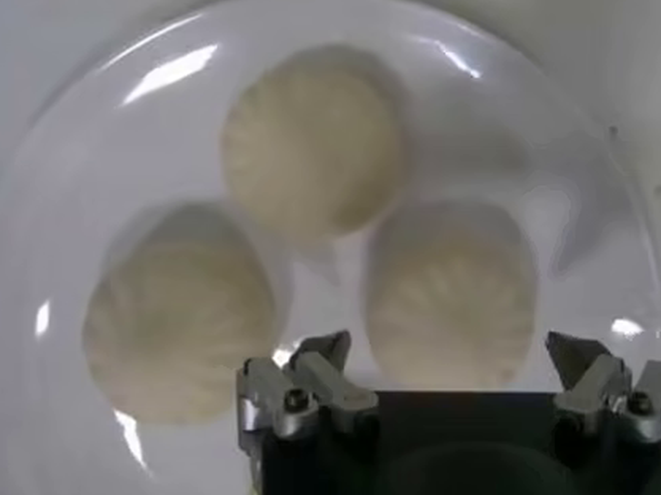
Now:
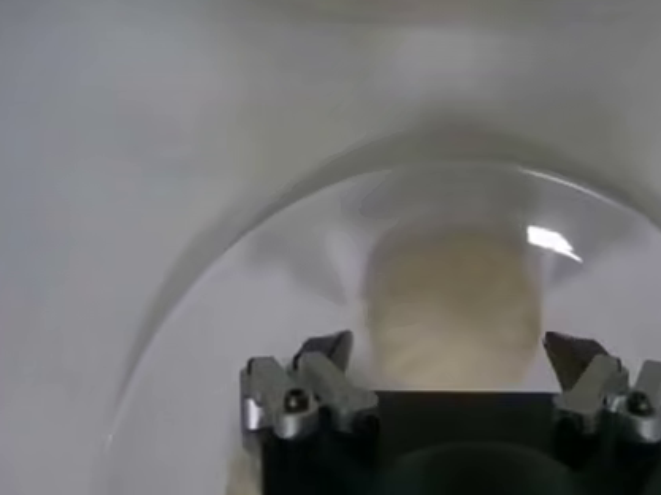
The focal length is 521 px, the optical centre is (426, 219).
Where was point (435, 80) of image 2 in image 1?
out of view
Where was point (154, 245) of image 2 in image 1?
out of view
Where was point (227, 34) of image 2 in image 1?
out of view
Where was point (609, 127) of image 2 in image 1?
out of view
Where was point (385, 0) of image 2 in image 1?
out of view
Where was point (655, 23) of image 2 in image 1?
out of view
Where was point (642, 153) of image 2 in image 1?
out of view
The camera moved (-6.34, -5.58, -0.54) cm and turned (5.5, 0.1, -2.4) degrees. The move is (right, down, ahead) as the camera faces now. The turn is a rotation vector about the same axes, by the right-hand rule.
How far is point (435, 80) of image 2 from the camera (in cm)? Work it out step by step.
In image 1: out of view, so can't triangulate
Estimated depth ≈ 26.3 cm
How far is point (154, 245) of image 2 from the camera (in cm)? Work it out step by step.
In image 1: out of view, so can't triangulate
Estimated depth ≈ 24.3 cm
